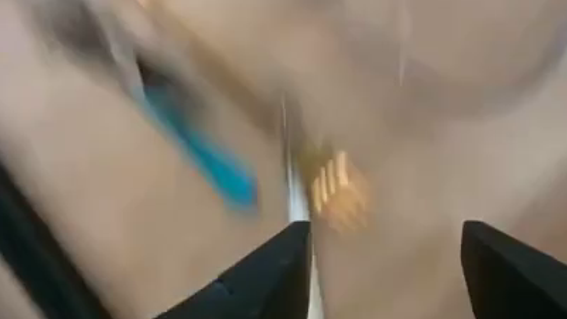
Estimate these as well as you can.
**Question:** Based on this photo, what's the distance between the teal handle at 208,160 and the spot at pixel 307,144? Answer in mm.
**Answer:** The distance is about 55 millimetres.

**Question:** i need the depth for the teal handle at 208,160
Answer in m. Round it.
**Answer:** Depth: 0.26 metres.

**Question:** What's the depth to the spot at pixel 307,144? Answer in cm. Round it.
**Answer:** Looks like 25 centimetres.

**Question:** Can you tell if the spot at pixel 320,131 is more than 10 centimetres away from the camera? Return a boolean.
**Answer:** True

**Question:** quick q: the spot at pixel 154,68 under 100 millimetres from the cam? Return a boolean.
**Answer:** False

